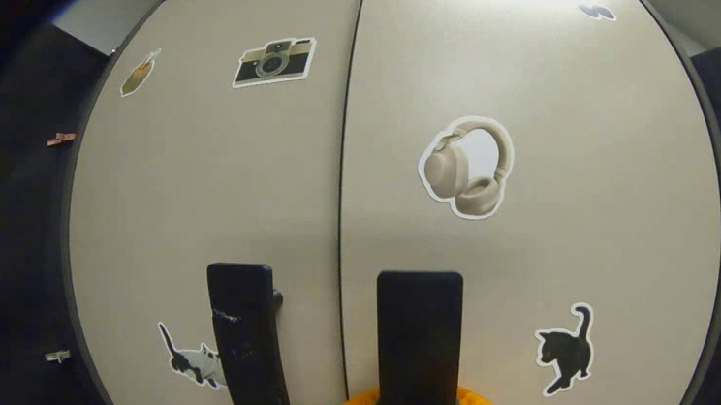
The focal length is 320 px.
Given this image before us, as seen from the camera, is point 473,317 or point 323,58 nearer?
point 473,317

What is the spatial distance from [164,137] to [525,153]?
21.2 centimetres

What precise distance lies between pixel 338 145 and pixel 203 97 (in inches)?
4.17

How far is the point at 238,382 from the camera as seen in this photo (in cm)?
10.5

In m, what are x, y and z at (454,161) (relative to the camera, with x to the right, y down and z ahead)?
(0.042, -0.022, 0.137)

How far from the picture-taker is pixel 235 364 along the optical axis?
10.6 cm

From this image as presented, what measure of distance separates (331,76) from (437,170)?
0.274 ft

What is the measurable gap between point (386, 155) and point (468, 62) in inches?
3.00

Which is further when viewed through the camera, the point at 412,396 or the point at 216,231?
the point at 216,231

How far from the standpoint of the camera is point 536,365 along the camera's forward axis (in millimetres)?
115

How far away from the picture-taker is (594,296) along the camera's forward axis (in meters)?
0.115

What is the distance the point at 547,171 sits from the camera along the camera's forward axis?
12.9 centimetres

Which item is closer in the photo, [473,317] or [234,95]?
[473,317]

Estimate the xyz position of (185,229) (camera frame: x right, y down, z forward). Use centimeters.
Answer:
(-10.1, 1.3, 15.7)

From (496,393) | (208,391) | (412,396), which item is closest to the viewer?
(412,396)

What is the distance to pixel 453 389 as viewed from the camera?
9.0 centimetres

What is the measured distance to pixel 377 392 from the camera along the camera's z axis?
11.8 cm

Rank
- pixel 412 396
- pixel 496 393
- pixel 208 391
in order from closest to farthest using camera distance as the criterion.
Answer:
1. pixel 412 396
2. pixel 496 393
3. pixel 208 391

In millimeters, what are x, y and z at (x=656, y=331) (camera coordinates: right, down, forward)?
(169, 79, 102)

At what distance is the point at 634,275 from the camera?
0.112 meters

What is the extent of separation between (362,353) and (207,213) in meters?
0.115

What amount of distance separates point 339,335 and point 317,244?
5.0 centimetres

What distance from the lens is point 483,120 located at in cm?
13.9
